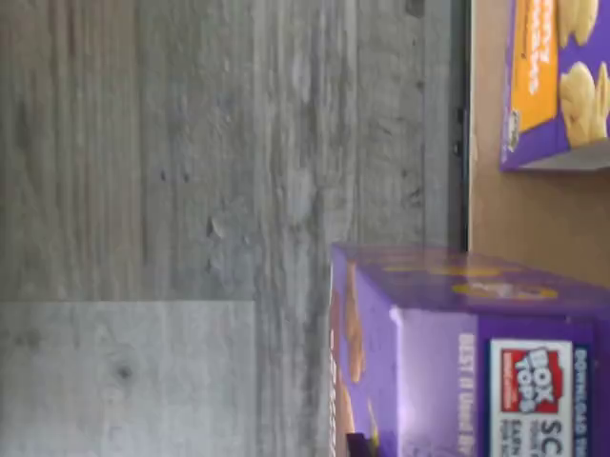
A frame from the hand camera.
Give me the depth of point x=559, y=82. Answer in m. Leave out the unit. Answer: 0.254
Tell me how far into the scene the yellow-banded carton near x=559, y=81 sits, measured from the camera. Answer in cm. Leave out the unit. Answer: 25.5
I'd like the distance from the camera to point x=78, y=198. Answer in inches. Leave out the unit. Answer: 16.3
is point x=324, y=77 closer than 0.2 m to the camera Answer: no
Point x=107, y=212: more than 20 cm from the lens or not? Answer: yes
